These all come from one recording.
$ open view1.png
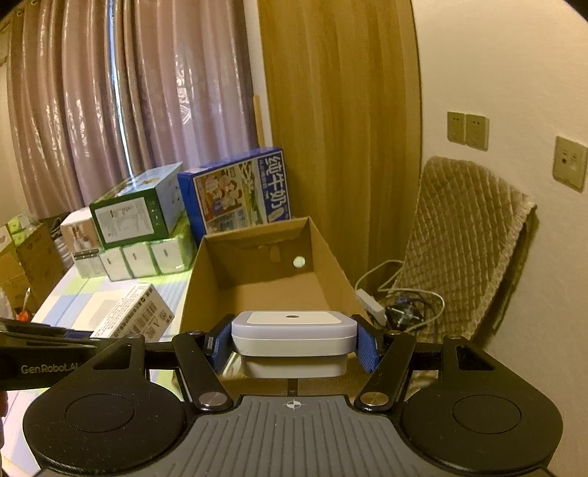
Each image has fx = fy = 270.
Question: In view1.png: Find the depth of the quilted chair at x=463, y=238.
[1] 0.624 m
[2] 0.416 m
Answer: 1

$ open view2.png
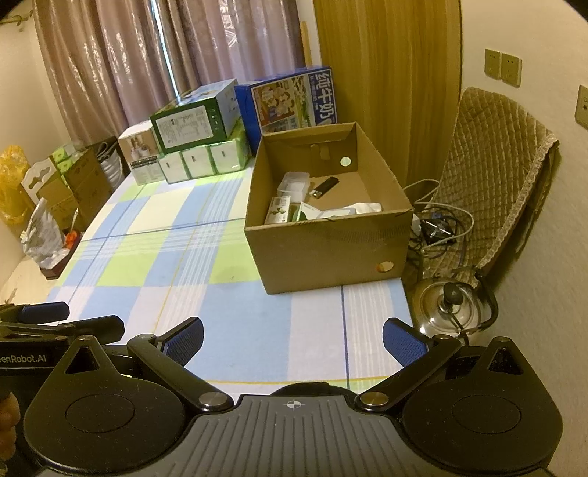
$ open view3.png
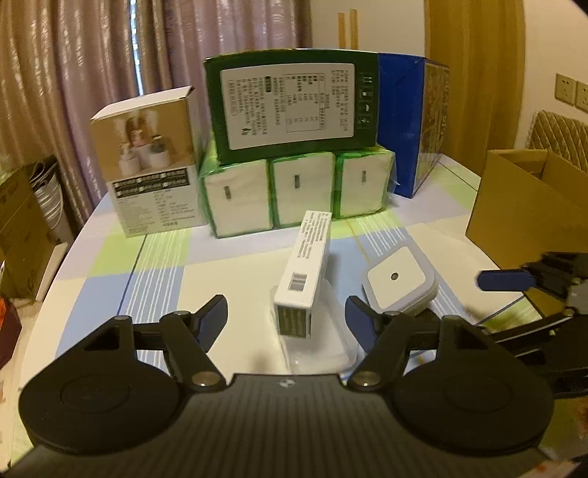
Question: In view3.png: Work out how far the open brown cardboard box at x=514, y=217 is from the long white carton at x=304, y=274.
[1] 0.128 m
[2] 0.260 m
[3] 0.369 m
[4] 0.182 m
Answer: 2

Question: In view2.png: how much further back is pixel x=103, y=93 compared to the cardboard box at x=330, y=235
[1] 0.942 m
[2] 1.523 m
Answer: 1

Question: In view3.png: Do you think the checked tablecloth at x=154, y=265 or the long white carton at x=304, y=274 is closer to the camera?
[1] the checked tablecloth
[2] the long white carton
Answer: 2

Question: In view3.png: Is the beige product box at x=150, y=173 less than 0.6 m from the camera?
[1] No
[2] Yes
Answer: 2

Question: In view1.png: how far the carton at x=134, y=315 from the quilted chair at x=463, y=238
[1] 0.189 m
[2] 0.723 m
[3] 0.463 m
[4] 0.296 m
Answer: 2

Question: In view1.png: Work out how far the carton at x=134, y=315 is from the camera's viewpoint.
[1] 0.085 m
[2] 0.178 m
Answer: 2

